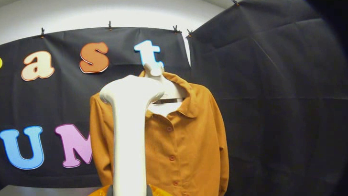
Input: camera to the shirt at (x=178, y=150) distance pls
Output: 17.2in
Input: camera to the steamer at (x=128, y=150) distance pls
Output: 4.8in
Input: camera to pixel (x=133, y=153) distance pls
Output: 4.8in
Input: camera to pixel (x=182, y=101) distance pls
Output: 19.4in
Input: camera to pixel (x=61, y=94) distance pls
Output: 30.0in
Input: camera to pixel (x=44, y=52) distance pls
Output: 28.7in
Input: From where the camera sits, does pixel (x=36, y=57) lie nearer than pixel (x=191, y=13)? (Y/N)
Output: Y
